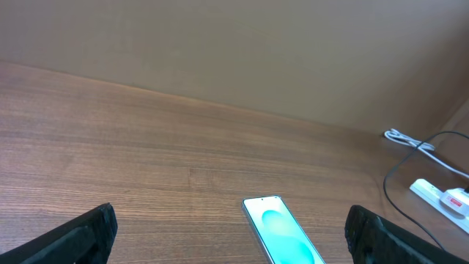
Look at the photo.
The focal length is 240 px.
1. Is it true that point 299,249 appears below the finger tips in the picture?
Yep.
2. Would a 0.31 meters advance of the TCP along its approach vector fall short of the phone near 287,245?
Nope.
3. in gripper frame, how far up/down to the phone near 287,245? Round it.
Down 19 centimeters.
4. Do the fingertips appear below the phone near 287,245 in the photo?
Nope.
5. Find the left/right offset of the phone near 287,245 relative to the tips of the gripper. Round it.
Right 7 centimeters.
